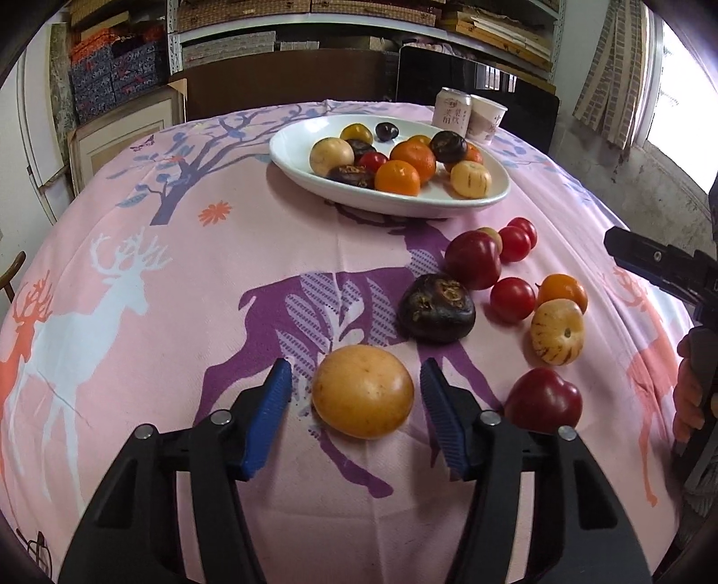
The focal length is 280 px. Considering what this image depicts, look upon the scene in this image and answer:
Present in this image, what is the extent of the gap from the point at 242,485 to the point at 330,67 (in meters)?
1.242

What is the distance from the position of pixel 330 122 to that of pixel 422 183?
16.9cm

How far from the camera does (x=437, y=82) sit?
79.32 inches

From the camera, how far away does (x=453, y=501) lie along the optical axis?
0.094 m

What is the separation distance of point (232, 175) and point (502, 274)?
0.278 meters

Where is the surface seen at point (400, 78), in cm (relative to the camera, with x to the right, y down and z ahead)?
(18.3, -87.3, 84.7)

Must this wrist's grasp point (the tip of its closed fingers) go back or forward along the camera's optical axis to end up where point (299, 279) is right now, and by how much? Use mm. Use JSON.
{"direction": "forward", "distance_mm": 42}

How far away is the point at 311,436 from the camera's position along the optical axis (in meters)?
0.113

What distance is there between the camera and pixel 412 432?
4.61 inches

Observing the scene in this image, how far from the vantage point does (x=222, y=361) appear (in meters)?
0.132

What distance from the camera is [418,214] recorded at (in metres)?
0.195

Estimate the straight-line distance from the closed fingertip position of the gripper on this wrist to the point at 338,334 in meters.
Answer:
0.025

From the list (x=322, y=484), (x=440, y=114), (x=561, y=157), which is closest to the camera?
(x=322, y=484)

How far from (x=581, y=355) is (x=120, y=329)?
0.318 metres

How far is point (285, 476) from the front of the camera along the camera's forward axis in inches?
3.90

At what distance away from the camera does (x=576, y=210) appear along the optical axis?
278 millimetres

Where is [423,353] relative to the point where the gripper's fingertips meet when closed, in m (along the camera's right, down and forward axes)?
(0.038, -0.004, 0.015)

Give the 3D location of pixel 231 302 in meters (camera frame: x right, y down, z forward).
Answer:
(-0.075, 0.004, 0.157)

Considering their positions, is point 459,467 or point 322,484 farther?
point 322,484

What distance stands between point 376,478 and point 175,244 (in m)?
0.214

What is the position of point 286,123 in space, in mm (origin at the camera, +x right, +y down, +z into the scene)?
(-113, -288, 387)

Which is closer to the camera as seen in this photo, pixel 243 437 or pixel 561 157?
pixel 243 437

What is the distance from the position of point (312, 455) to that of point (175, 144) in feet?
1.600

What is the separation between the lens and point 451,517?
0.088 m

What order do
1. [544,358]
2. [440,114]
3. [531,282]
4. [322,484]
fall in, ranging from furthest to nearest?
[440,114] > [531,282] > [544,358] > [322,484]

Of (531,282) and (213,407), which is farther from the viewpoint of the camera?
(531,282)

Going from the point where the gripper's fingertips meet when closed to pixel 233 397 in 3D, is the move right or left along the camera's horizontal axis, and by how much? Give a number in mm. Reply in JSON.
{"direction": "left", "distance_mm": 59}
